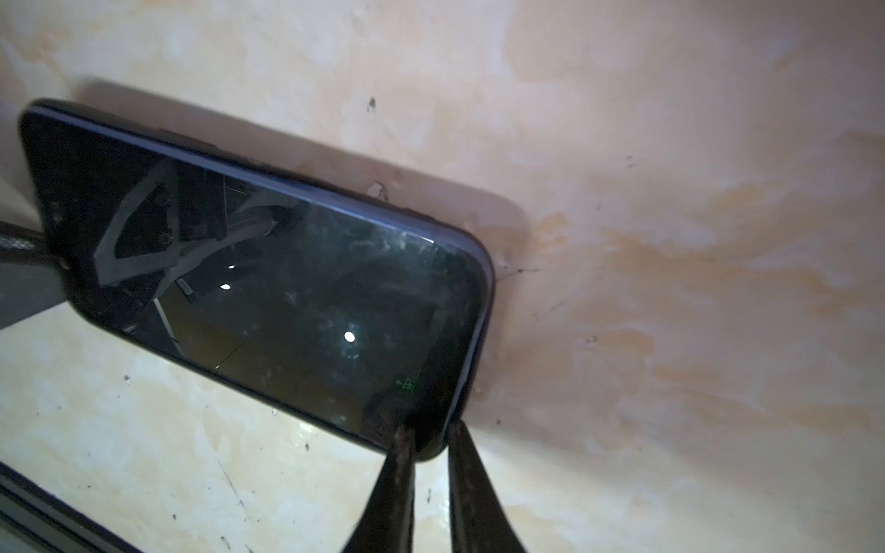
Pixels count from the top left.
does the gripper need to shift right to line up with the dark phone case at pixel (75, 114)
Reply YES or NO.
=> NO
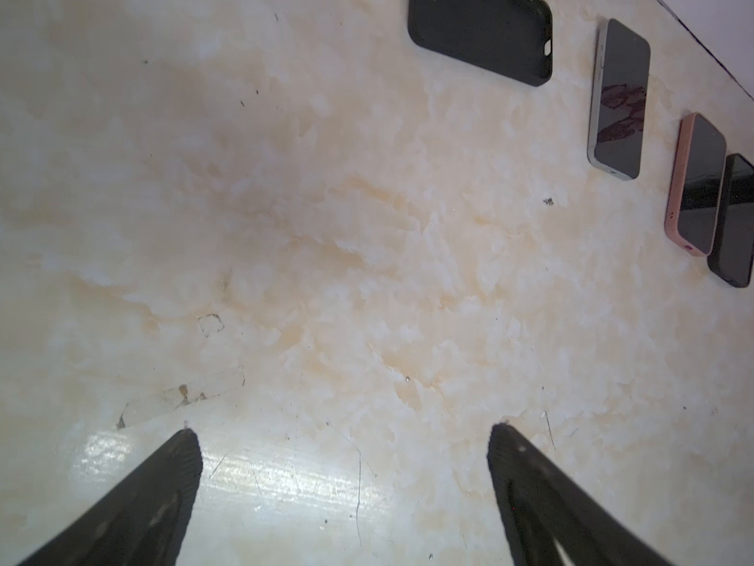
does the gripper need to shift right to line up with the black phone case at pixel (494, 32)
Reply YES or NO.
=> YES
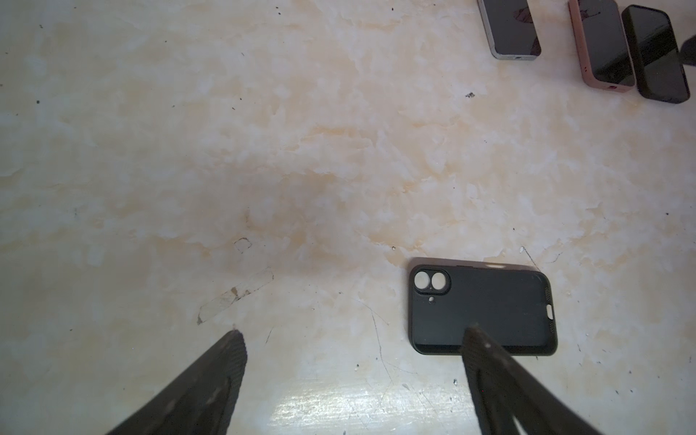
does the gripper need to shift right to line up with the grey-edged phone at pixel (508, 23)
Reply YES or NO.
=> YES
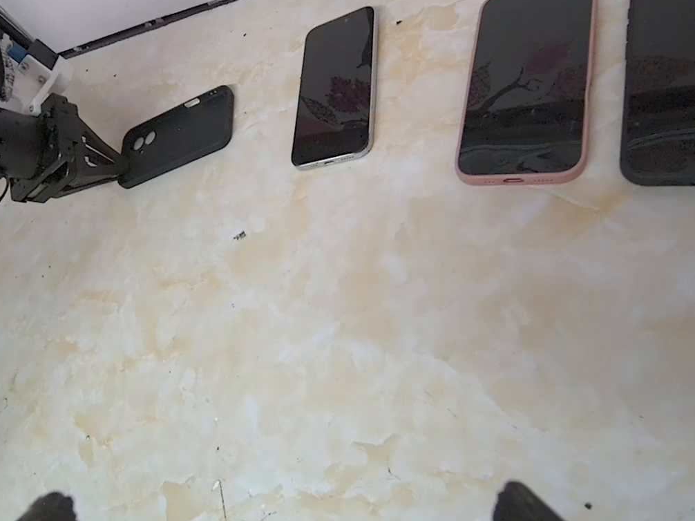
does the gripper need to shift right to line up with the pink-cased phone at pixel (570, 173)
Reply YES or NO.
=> YES
